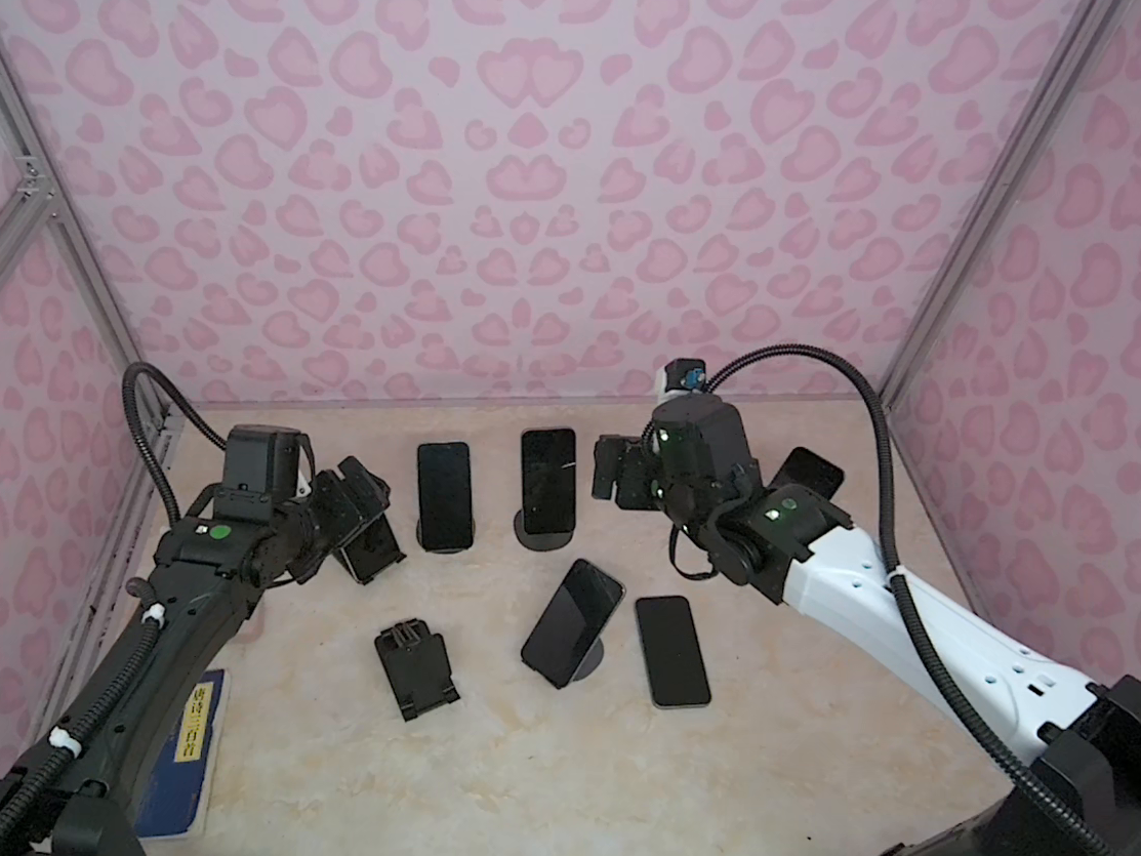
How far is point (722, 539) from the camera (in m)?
0.583
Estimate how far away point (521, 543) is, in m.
1.059
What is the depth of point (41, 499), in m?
0.978
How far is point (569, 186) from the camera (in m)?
0.988
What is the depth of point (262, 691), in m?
0.932
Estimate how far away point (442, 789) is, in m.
0.854
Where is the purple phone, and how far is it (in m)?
(674, 657), 0.947 m
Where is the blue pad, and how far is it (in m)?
(174, 811), 0.825 m
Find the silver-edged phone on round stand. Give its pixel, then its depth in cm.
(552, 449), 98.2 cm
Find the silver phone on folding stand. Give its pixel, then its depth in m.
(444, 508), 0.999 m
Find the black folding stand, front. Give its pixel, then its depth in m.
(414, 656), 0.864 m
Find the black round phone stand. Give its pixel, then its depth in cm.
(541, 541), 106.9 cm
